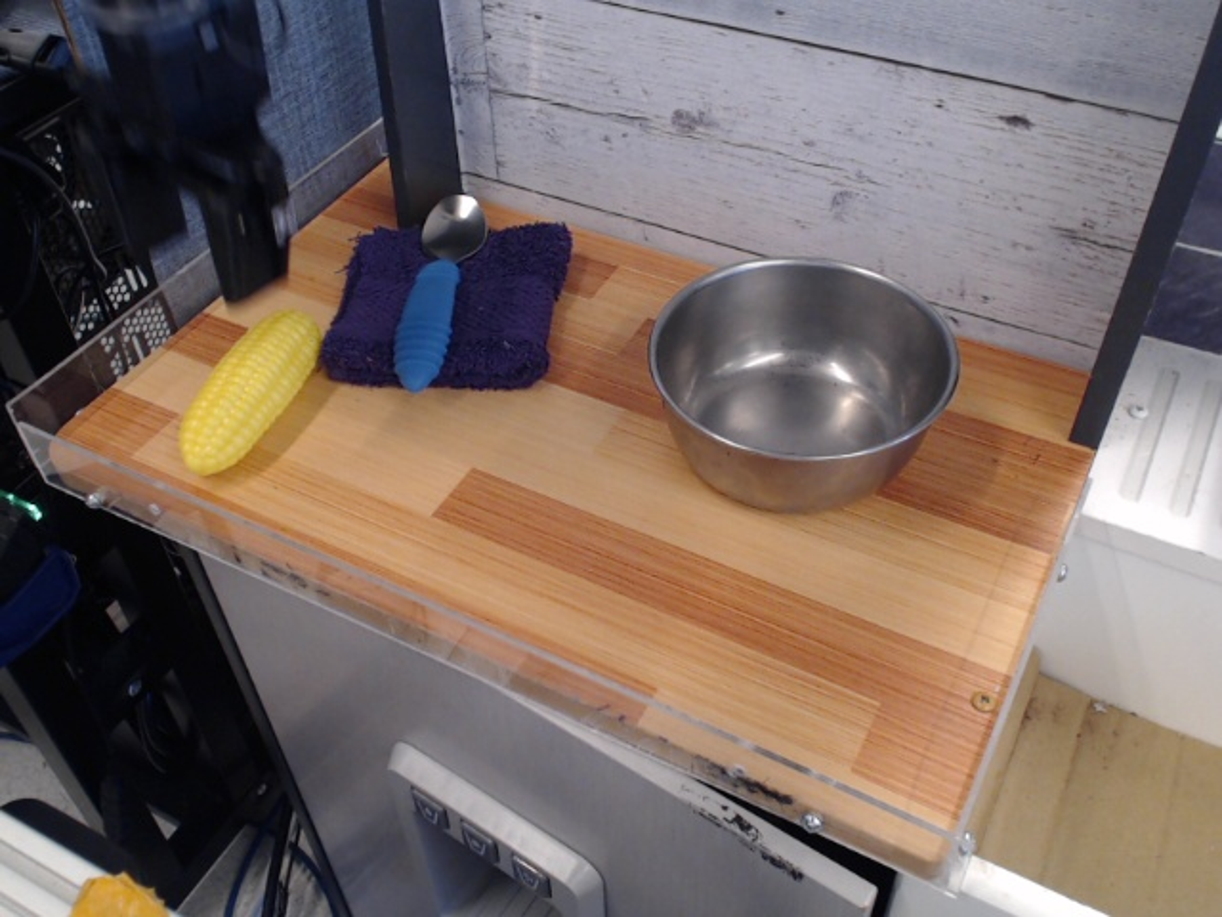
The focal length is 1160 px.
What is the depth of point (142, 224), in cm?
45.4
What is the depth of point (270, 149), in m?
0.397
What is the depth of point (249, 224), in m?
0.408
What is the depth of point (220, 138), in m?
0.400
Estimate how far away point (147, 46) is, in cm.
37.4
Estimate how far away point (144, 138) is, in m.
0.402
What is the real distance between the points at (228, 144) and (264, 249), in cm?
4.6
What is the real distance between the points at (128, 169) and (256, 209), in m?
0.071
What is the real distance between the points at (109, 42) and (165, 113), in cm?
2.7
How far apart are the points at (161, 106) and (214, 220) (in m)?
0.040
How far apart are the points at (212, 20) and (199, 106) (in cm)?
2.9
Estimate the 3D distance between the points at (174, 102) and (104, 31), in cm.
3.0
